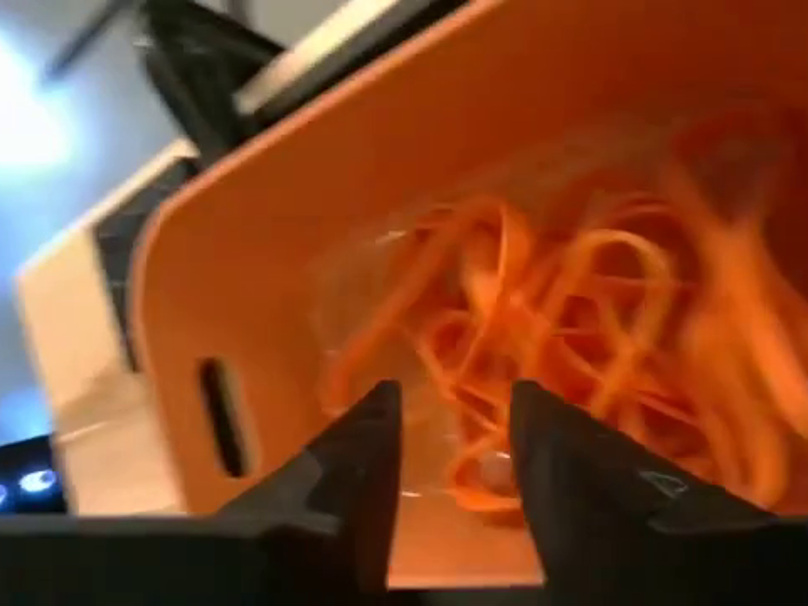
To line the hand up with the orange basket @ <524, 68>, how far left or right, and how far up or down, in cm? No need to be exact.
=> Right by 1 cm, up by 6 cm.
What is the forward (approach-axis) distance from the jaw tips to the orange basket, in cm? No need to be exact.
=> Approx. 3 cm.
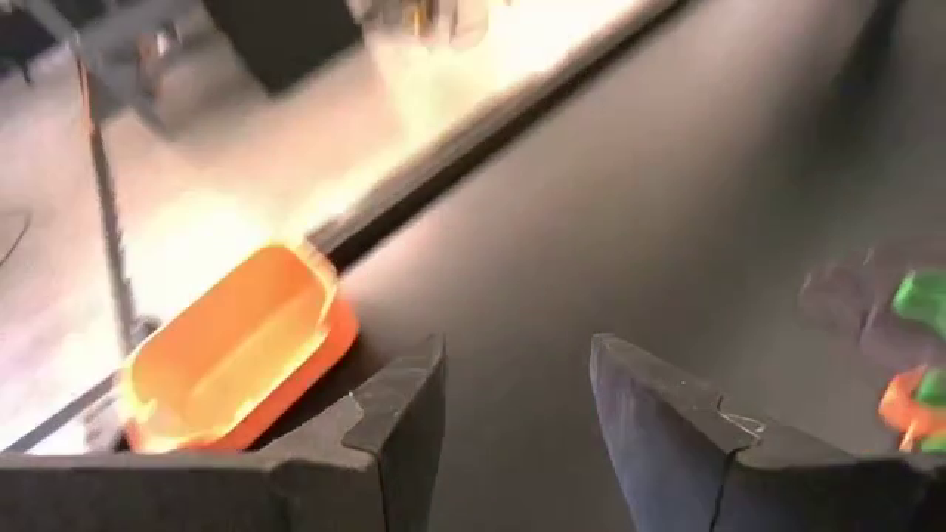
To line the hand up with the orange basket @ <222, 370>, how far left or right, and how far up or down, in cm? No need to be exact.
=> Left by 22 cm, down by 15 cm.
What is the forward (approach-axis) distance from the jaw tips to the orange basket @ <222, 370>, in cm? No need to be exact.
=> Approx. 23 cm.
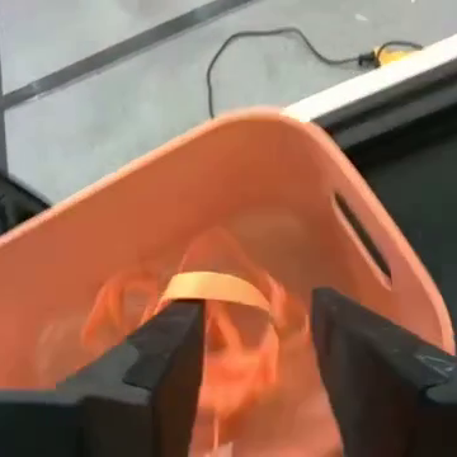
What is the forward (approach-axis) distance from the jaw tips to the orange basket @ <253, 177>, in cm? No need to be exact.
=> Approx. 5 cm.
